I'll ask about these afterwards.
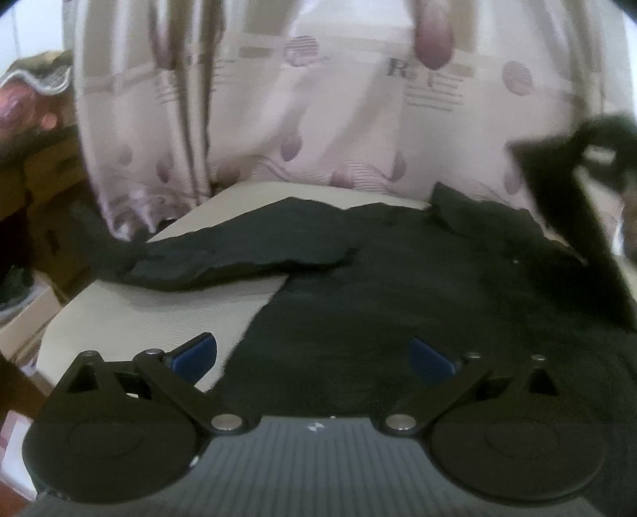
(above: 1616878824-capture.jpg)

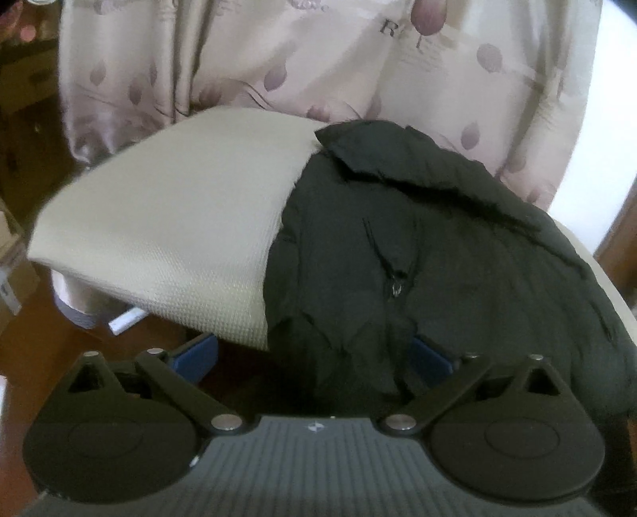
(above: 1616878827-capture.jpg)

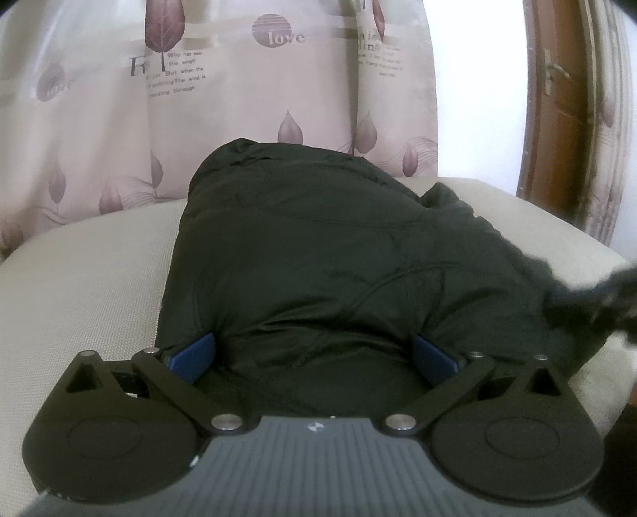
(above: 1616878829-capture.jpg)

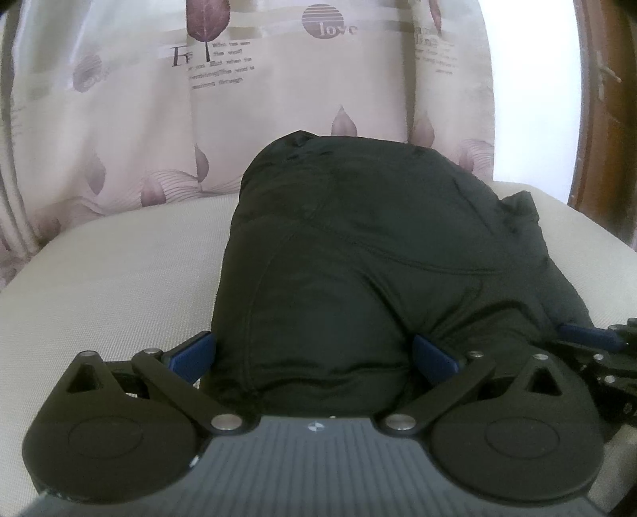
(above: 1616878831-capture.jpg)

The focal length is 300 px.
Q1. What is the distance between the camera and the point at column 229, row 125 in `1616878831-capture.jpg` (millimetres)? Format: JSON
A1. {"estimate_mm": 456}

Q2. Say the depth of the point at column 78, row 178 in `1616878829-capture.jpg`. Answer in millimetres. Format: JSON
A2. {"estimate_mm": 431}

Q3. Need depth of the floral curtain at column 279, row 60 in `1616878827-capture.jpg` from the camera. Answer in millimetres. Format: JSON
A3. {"estimate_mm": 548}

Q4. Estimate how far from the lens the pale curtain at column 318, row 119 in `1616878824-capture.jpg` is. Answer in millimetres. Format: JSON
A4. {"estimate_mm": 571}

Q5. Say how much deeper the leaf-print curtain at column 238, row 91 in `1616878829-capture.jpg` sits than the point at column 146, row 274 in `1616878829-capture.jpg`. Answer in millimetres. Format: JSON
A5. {"estimate_mm": 149}

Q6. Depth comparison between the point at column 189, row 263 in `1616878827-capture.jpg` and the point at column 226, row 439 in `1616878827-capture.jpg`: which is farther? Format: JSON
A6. {"estimate": "point at column 189, row 263 in `1616878827-capture.jpg`"}

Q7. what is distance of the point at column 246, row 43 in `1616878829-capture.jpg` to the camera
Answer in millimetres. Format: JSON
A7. {"estimate_mm": 414}

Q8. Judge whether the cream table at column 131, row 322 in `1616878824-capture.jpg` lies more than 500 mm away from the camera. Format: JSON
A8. {"estimate": false}

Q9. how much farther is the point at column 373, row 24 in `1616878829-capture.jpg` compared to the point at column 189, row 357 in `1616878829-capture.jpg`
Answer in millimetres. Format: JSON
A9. {"estimate_mm": 305}

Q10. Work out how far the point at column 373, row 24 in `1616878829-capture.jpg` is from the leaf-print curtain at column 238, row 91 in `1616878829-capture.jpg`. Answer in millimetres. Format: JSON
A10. {"estimate_mm": 296}

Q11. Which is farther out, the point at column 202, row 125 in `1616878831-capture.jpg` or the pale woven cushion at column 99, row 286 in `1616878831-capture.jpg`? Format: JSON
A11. {"estimate": "point at column 202, row 125 in `1616878831-capture.jpg`"}

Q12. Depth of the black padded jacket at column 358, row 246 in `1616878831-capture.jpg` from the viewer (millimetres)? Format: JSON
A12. {"estimate_mm": 160}

